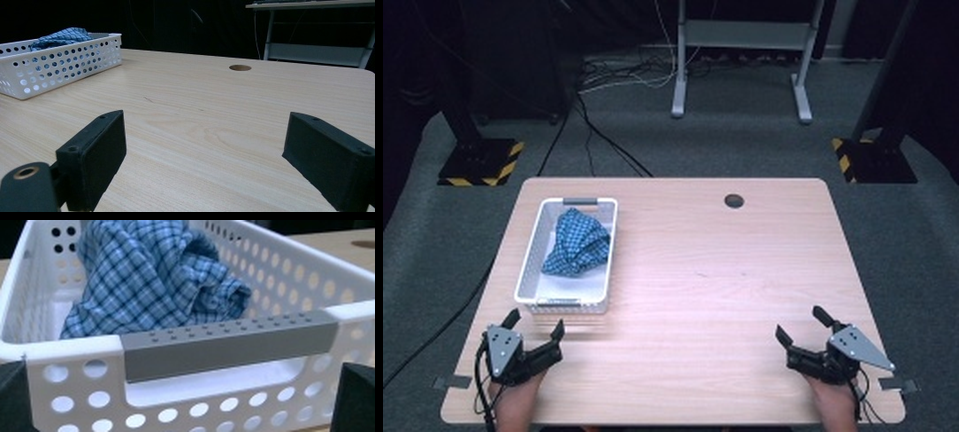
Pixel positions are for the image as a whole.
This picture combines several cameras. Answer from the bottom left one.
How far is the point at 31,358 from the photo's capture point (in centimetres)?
10.7

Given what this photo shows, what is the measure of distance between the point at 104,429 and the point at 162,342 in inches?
2.06

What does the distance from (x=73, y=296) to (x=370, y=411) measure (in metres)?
0.30

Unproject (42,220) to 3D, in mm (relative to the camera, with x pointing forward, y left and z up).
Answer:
(318, 133, 96)

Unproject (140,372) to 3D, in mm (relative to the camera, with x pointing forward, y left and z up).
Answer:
(117, 16, -16)

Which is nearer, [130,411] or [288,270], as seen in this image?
[130,411]

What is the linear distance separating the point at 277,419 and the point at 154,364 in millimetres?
82

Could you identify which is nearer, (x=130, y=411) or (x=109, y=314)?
(x=130, y=411)

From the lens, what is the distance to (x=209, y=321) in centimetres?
25.9

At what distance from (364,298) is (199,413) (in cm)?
9.7

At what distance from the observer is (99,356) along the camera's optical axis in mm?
112

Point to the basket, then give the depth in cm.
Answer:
[83,416], 13.3 cm

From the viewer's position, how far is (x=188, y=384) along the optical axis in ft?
0.72

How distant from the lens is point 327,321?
0.441ft

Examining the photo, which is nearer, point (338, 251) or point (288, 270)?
point (288, 270)

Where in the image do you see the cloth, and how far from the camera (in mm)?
[156, 270], 209 mm

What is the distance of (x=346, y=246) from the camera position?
0.53 m

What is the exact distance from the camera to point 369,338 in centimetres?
16.0

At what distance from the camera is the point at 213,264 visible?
0.23 metres
